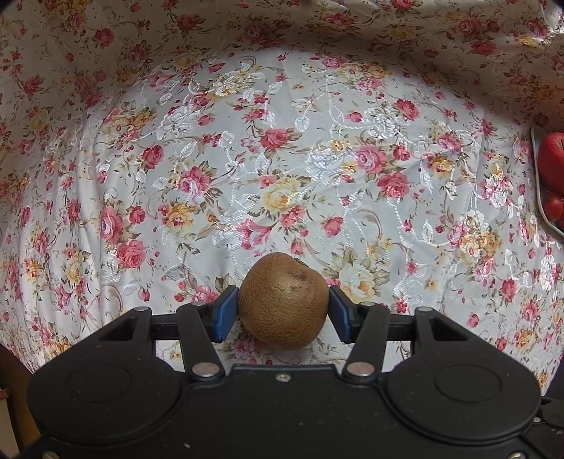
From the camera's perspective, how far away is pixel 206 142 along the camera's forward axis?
21.6 cm

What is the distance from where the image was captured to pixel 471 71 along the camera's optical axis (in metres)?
0.21

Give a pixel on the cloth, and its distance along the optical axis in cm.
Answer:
(282,159), 21.2 cm

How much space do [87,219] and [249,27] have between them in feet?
0.88

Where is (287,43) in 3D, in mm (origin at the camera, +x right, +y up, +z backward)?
(3, 207, -239)

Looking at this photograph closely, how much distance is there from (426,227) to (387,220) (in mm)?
37

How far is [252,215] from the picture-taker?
0.658 ft

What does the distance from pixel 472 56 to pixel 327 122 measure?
19.9 cm

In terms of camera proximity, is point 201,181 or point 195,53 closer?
point 201,181

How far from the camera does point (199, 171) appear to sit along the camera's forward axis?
0.690 ft

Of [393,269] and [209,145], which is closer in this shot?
[393,269]

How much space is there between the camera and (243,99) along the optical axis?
0.22 meters

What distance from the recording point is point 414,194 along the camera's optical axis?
0.20 meters

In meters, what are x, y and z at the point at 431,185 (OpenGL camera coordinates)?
(0.131, 0.040, -0.206)

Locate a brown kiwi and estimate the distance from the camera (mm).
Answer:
(283, 300), 123 mm

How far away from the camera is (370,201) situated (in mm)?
204

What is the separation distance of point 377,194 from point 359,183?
18mm

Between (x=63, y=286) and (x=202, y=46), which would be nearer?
(x=63, y=286)

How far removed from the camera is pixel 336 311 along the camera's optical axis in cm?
12.1
